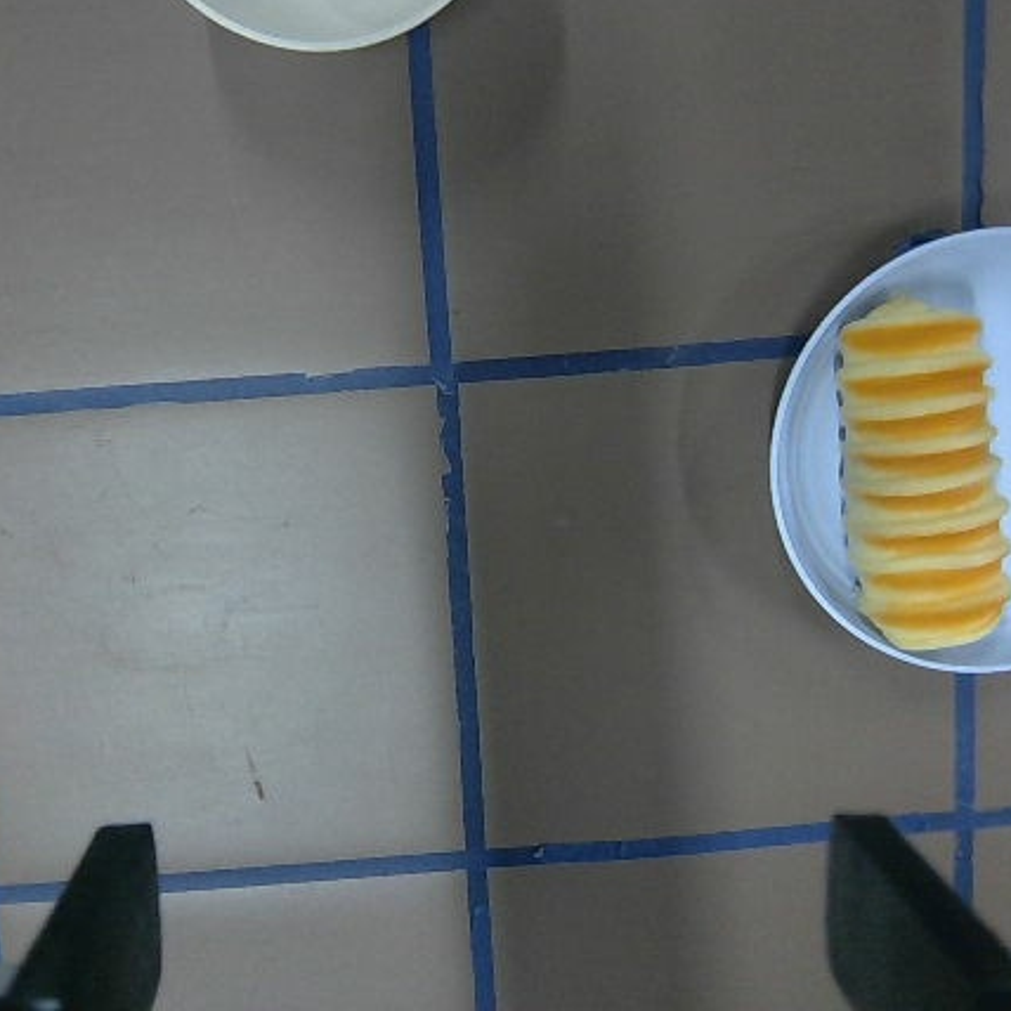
[request] What's the overall length of the bread (cm)?
[reply] 15.4cm
[request] What's the distance from my viewpoint to the bread (cm)?
[reply] 46.6cm
